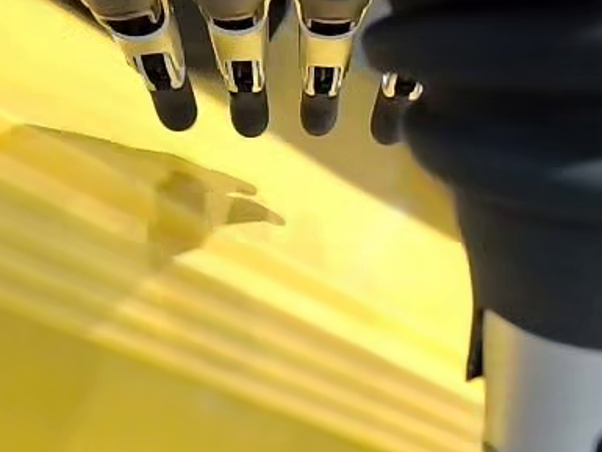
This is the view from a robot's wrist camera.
Operator: Under 100 mm from the camera, point 469,171? (Y/N)
Robot: Y.
Operator: Under 100 mm from the camera, point 535,449? (Y/N)
Robot: Y.
Operator: Under 30 mm from the camera, point 574,394? (Y/N)
Robot: N.
